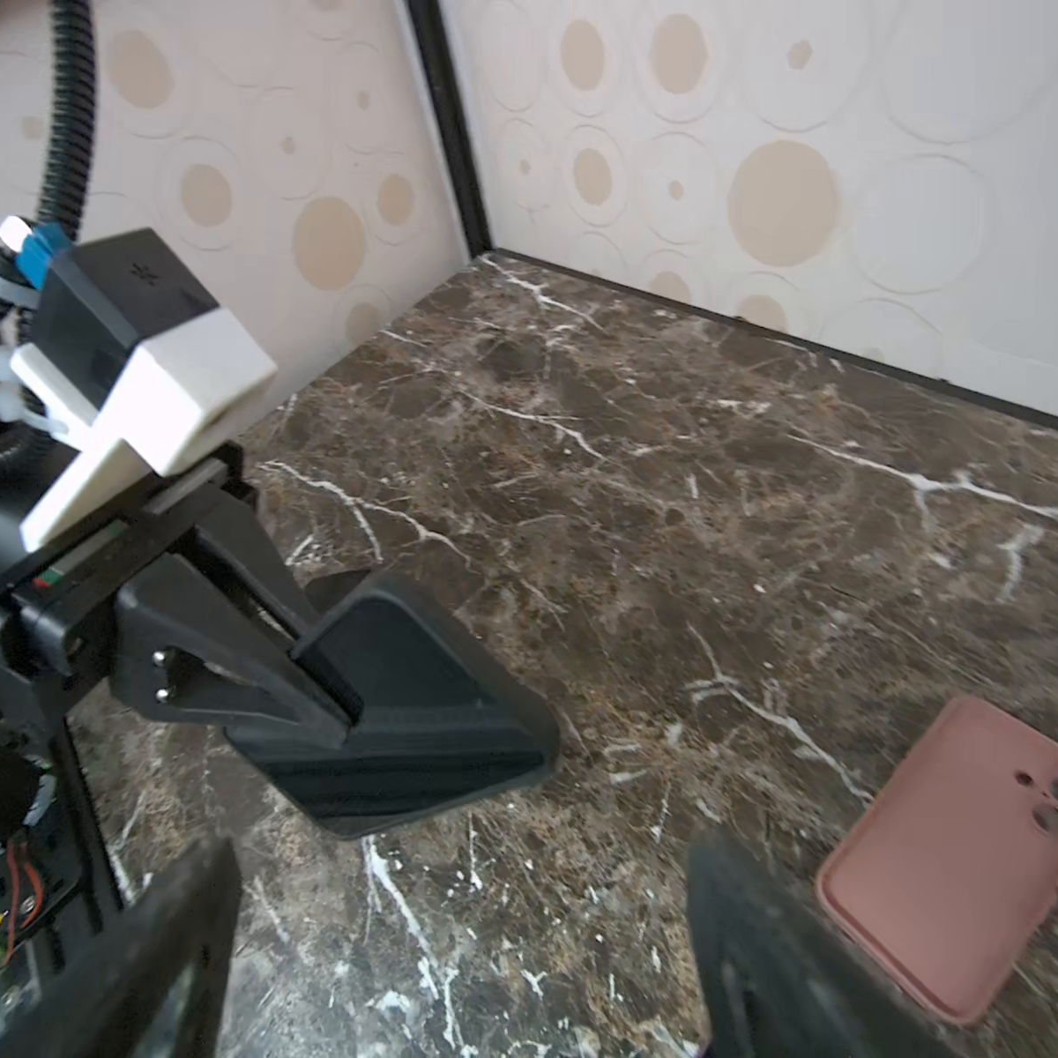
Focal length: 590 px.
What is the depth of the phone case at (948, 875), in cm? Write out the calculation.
Real span ≈ 15.2 cm
Edges: (883, 966), (1048, 738)
Span in the image = √((1048 − 883)² + (966 − 738)²) = 281 px
Distance from the camera = focal length × real span ÷ span in the image = 590 × 15.2 ÷ 281 = 31.9 cm
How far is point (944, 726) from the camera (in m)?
0.341
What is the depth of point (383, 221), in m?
0.802
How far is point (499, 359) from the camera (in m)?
0.681
